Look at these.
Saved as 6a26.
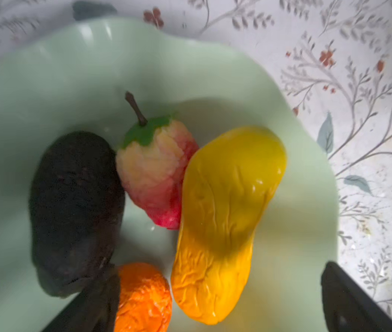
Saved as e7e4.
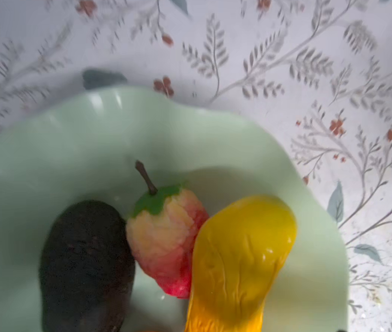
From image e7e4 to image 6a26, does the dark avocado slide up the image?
Yes
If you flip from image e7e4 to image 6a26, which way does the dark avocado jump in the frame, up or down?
Up
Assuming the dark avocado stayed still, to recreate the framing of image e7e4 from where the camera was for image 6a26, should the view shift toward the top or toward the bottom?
Toward the top
